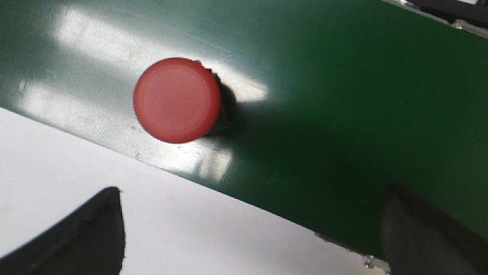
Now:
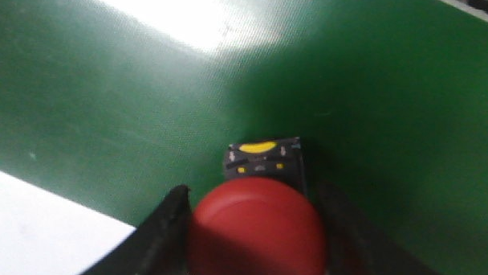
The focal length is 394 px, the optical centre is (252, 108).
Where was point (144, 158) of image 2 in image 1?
hidden
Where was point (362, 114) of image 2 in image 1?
[353, 89]
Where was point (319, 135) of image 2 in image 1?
[322, 105]
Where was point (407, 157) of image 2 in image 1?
[388, 119]
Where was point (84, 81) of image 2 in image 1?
hidden
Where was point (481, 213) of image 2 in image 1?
[448, 160]
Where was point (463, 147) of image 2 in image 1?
[429, 110]
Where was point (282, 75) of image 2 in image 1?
[293, 62]
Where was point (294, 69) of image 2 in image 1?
[301, 57]
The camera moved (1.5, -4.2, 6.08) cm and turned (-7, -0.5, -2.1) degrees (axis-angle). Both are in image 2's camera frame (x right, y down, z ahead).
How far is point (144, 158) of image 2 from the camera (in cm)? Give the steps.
Match in image 1: hidden, so can't triangulate
Depth ≈ 18.5 cm
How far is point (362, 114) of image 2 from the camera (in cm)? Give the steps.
Match in image 1: (353, 89)
Lens distortion: small
Without the rotation = (353, 89) rotated by (7, 0.5, 2.1) degrees = (360, 44)
Parallax in y = 44 − 114 = -70 px
Pixels from centre = 44 − 108 = -64 px
Depth = (focal length × move down − pixels from centre × move ahead) ÷ parallax = (394 × (-4.2) − (-64) × 6.08) ÷ (-70) = (-1654.8 − (-389.12)) ÷ (-70) = -1265.68 ÷ (-70) = 18.1 cm
